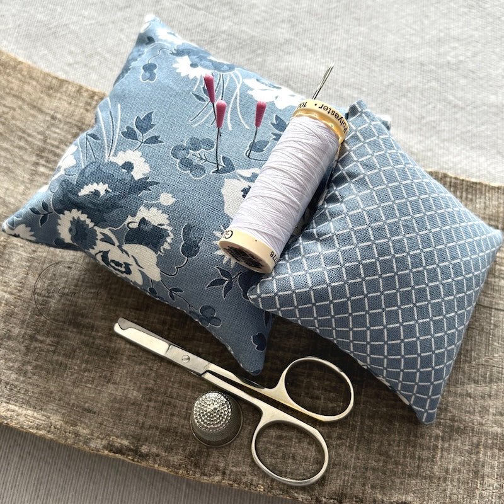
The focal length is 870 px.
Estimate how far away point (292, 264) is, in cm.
31.1
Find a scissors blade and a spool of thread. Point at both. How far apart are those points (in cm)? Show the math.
Scissors blade: pixel (160, 346), depth ≈ 34.0 cm
Spool of thread: pixel (284, 186), depth ≈ 31.3 cm
Difference across the image ≈ 7.7 cm
Depth difference = 34.0 - 31.3 = 2.7 cm
Total distance = sqrt(difference across the image^2 + depth difference^2) = sqrt(7.7^2 + 2.7^2) = 8.2 cm
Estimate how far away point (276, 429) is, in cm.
33.2
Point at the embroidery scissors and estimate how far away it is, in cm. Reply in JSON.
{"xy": [233, 378], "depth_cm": 33.4}
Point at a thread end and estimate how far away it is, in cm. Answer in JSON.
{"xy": [248, 251], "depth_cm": 30.4}
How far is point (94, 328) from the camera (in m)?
0.349
